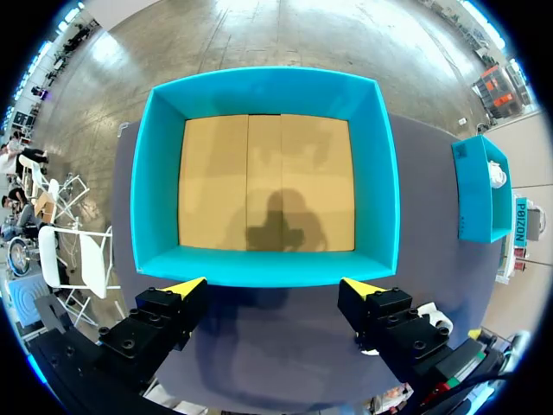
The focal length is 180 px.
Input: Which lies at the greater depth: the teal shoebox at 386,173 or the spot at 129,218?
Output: spot at 129,218
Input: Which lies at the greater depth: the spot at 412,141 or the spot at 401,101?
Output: spot at 401,101
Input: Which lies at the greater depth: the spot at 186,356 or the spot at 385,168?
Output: spot at 186,356
